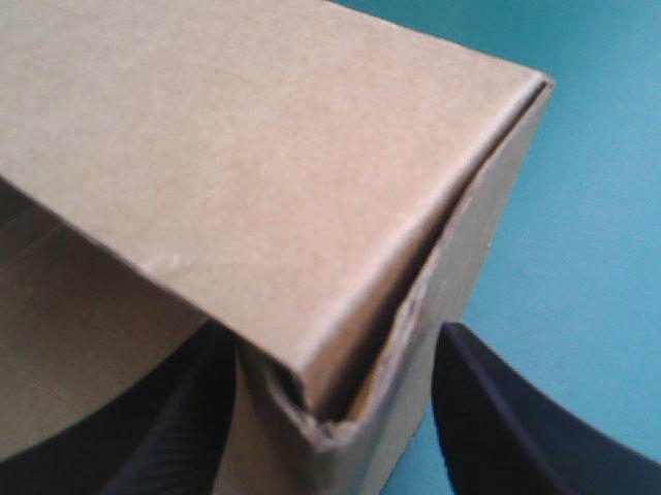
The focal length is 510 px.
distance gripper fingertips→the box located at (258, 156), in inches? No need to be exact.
2
